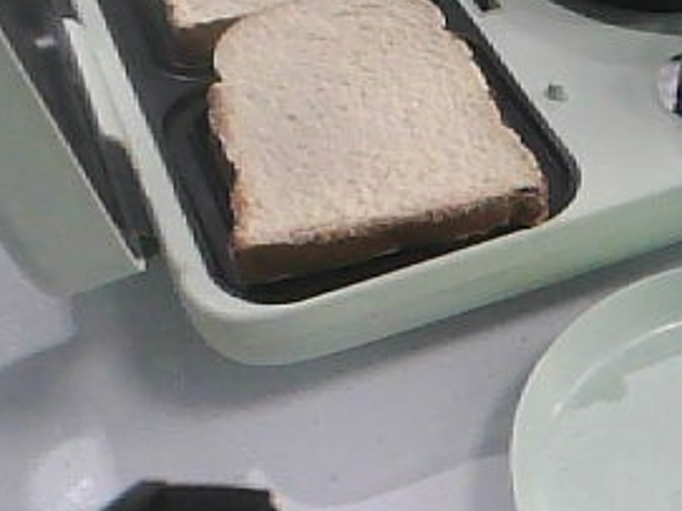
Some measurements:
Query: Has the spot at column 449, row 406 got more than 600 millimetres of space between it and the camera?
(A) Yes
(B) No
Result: (B) No
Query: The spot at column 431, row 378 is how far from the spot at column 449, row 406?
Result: 15 millimetres
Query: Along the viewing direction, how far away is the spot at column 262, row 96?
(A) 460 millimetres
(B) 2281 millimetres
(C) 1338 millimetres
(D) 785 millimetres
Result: (A) 460 millimetres
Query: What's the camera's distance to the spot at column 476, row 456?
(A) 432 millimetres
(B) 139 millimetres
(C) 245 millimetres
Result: (A) 432 millimetres
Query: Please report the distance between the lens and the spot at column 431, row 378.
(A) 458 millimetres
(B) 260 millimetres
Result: (A) 458 millimetres
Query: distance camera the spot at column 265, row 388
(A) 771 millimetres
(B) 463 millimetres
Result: (B) 463 millimetres
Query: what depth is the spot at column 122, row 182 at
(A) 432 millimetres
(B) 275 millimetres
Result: (A) 432 millimetres
